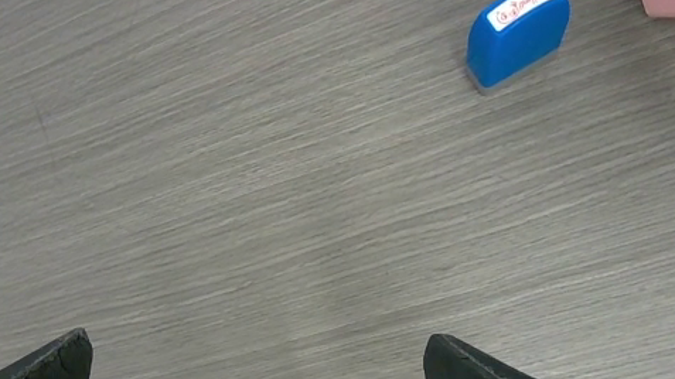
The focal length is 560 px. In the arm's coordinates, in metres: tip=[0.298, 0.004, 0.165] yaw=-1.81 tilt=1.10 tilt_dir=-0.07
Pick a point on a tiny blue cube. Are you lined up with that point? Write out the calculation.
Tiny blue cube: pixel (521, 28)
Spot straight below the gripper: (356, 362)
Gap right in the image ≈ 0.087 m
Gap up in the image ≈ 0.144 m
Image right, in the arm's axes = (cos(yaw), sin(yaw)) = (cos(-1.81), sin(-1.81)) = (-0.237, -0.972)
Image up, in the arm's axes = (-sin(yaw), cos(yaw)) = (0.972, -0.237)
Move = gap right * image right + gap up * image up = 0.087 * (-0.237, -0.972) + 0.144 * (0.972, -0.237) = (0.119, -0.119) m
Goal = tip + move = (0.298, 0.004) + (0.119, -0.119) = (0.417, -0.115) m
Distance to move = sqrt(0.119^2 + (-0.119)^2) = 0.168 m
Lined up (within 0.02 m)? 0.168 >= 0.02, so no
